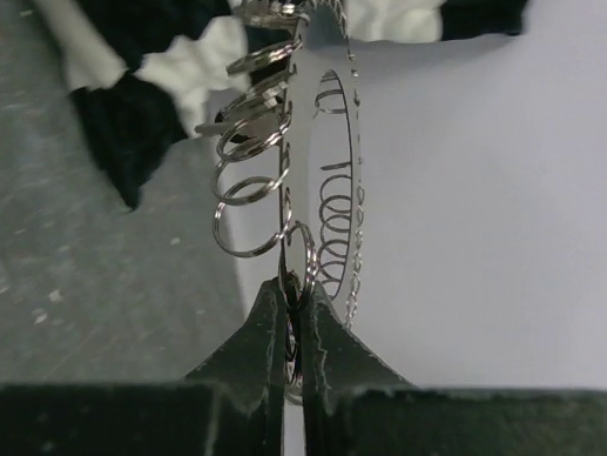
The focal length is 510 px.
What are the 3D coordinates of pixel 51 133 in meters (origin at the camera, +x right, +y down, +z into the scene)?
(-0.236, -0.088, 0.472)

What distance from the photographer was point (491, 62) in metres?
0.69

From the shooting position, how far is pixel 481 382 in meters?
0.70

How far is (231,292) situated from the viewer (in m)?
0.74

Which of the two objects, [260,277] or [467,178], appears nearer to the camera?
[467,178]

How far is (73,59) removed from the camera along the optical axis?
1.601 feet

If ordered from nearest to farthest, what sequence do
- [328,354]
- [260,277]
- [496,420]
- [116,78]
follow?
[496,420] → [328,354] → [116,78] → [260,277]

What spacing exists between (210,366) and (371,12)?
1.924ft

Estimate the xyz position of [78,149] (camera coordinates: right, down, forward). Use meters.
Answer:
(-0.224, -0.078, 0.502)

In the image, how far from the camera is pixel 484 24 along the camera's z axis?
644 mm

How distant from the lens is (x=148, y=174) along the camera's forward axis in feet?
1.88

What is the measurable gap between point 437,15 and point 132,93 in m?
0.39

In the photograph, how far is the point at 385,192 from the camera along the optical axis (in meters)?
0.73

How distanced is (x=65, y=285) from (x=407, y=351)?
477 millimetres

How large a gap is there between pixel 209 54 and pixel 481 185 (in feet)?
1.31

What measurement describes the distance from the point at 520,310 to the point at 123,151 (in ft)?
1.77

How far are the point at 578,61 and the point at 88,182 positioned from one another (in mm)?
611

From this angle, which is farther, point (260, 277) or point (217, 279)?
point (260, 277)

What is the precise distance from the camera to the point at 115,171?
0.53 m

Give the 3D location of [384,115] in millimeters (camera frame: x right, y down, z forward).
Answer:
(116, -161, 729)

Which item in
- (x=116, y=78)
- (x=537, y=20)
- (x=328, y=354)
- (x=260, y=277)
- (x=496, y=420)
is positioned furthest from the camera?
(x=260, y=277)

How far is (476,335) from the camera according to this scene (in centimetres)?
70.3
